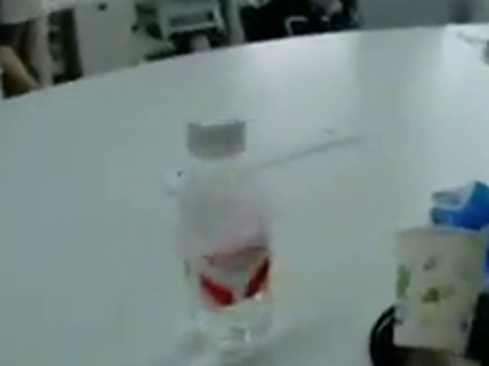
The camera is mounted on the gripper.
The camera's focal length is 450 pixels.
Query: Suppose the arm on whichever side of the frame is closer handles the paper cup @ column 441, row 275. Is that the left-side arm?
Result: no
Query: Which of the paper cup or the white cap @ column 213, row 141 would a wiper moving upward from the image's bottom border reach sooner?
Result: the paper cup
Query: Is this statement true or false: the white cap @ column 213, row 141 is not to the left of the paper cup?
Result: false
